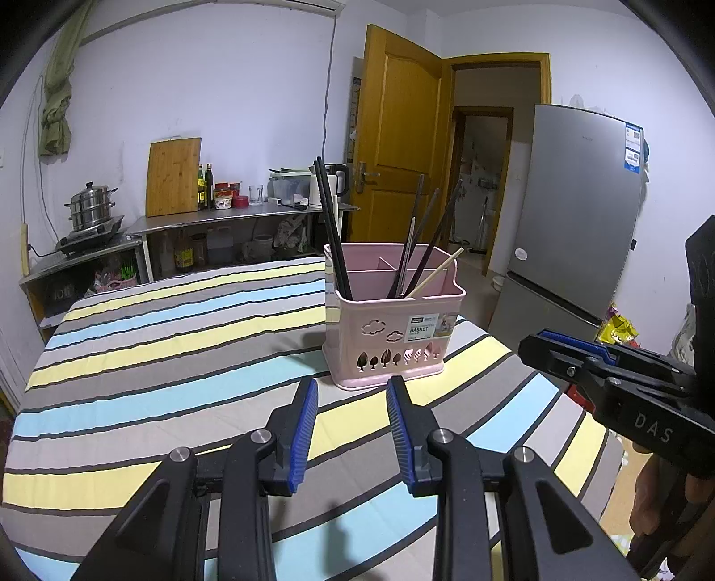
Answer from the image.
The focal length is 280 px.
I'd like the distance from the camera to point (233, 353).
Approximately 33.4 cm.

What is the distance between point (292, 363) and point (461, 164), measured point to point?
Approximately 373.2 cm.

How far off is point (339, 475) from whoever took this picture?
Approximately 20.6 cm.

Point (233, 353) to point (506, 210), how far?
Approximately 304.6 cm.

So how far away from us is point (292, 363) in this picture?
Approximately 33.2 cm.

